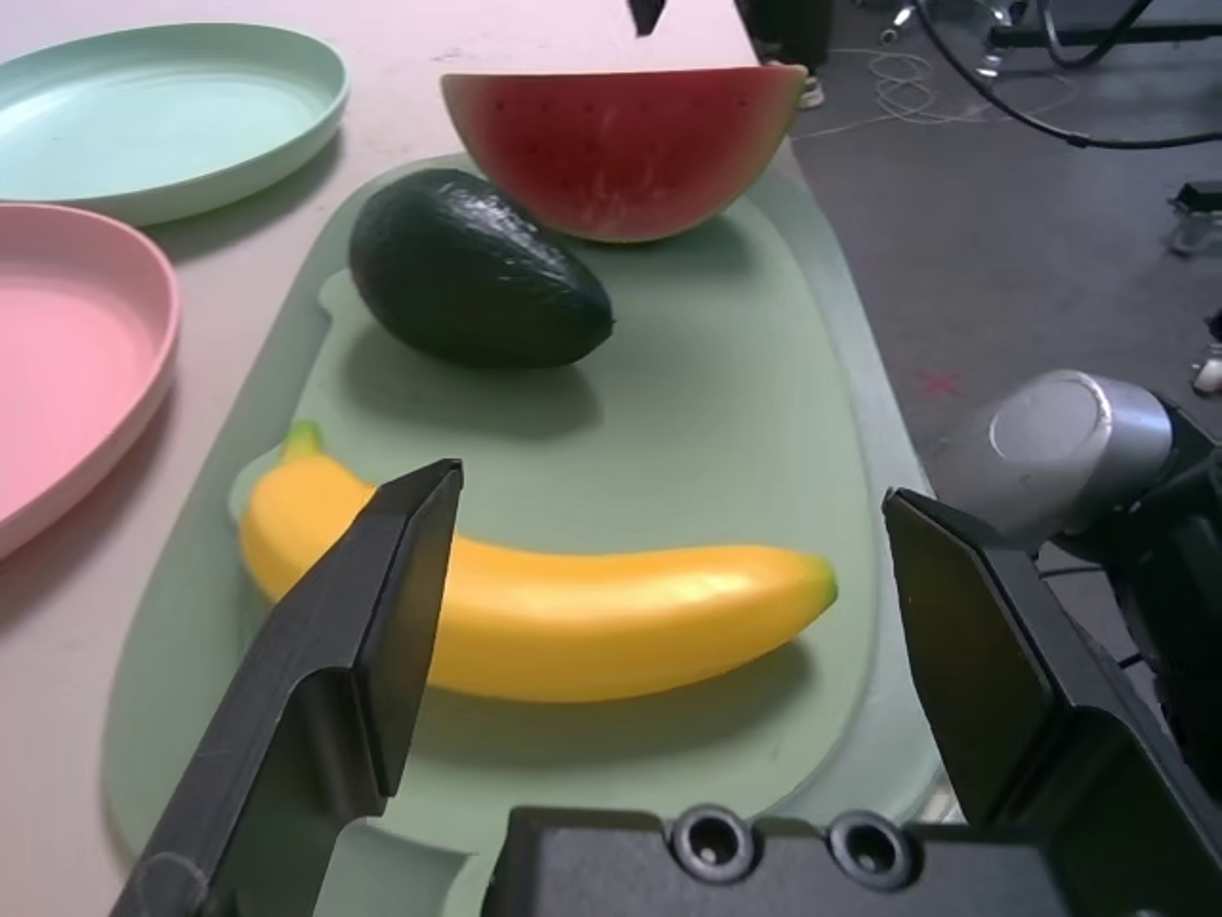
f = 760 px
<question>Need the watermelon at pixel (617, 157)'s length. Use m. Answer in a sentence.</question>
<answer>The span of the watermelon at pixel (617, 157) along its longest direction is 0.108 m.</answer>
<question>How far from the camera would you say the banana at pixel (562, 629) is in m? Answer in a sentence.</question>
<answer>From the lens, the banana at pixel (562, 629) is about 0.156 m away.</answer>
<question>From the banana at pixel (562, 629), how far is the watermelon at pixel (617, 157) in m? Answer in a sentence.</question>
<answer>Going straight from the banana at pixel (562, 629) to the watermelon at pixel (617, 157) covers 0.168 m.</answer>
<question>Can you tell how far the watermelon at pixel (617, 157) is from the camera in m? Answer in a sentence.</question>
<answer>Looking through the camera, the watermelon at pixel (617, 157) is about 0.253 m away.</answer>
